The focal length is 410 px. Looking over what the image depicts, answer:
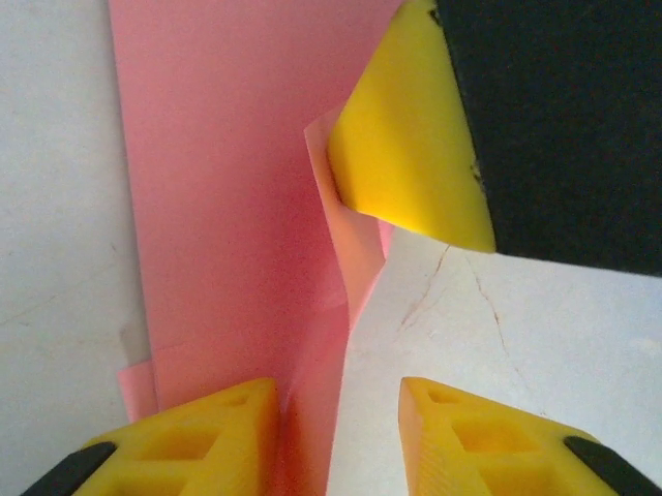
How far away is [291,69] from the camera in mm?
106

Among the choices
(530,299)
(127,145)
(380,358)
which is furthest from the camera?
(530,299)

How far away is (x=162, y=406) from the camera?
8.8 cm

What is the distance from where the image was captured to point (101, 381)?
0.082 meters

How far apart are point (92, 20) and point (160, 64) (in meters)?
0.015

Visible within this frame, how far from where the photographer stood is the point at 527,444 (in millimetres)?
64

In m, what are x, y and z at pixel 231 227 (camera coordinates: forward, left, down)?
(0.097, 0.024, -0.005)

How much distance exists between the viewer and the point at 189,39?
0.093m

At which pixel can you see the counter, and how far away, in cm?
(517, 331), 15.3 cm

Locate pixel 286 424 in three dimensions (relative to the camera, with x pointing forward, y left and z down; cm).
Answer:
(9.8, 1.1, 4.3)

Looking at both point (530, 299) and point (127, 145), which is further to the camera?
point (530, 299)

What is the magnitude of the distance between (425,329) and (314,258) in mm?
46

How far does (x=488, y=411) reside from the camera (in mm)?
72

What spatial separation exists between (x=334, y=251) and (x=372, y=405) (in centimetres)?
4.6

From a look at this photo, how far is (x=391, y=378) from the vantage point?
121 millimetres

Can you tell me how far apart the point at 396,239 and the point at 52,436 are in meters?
0.095

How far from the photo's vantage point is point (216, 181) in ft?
0.313
